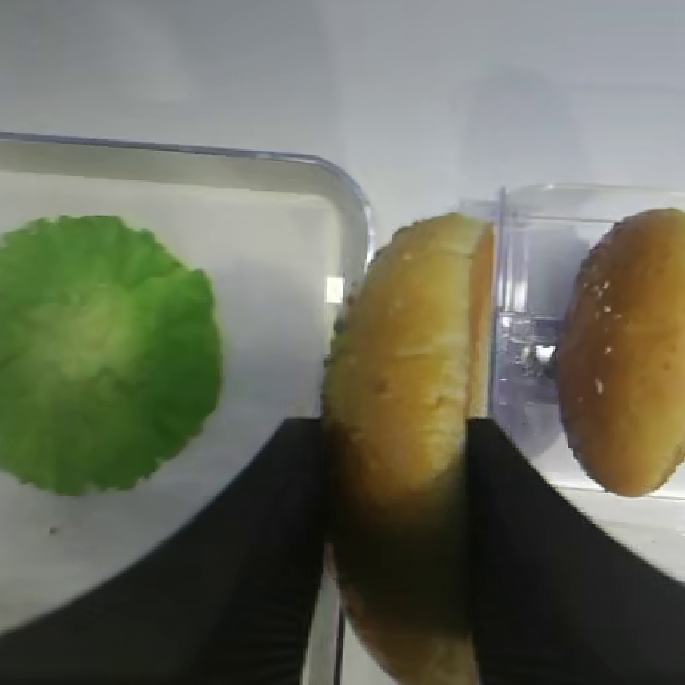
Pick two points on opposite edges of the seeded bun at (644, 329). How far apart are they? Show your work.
Actual span ≈ 9.0 cm
Opposite edges: (607, 489), (673, 208)
Span in pixels = sqrt((673 - 607)^2 + (489 - 208)^2) = 289 px
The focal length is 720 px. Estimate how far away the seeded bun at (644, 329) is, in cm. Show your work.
Depth = focal length * actual span / span in pixels = 720 * 9.0 / 289 = 22.4 cm
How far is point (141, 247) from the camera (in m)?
0.305
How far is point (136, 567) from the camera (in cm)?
7.4
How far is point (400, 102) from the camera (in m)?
0.307
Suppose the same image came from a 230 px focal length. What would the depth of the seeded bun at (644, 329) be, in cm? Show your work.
Depth = focal length * actual span / span in pixels = 230 * 9.0 / 289 = 7.2 cm
